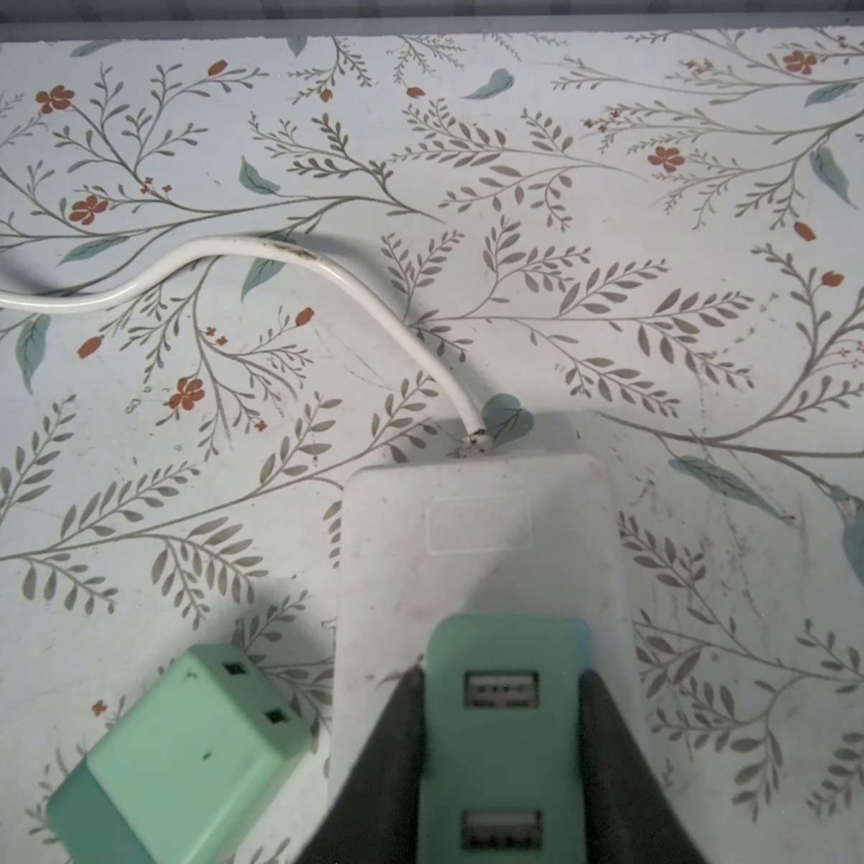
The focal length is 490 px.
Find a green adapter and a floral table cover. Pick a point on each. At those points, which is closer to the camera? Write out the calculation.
Green adapter: pixel (502, 781), depth: about 7.5 cm
Floral table cover: pixel (824, 271), depth: about 19.7 cm
Depths: 7.5 < 19.7
Answer: green adapter
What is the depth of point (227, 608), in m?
0.157
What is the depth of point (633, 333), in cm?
18.9
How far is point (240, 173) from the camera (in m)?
0.221
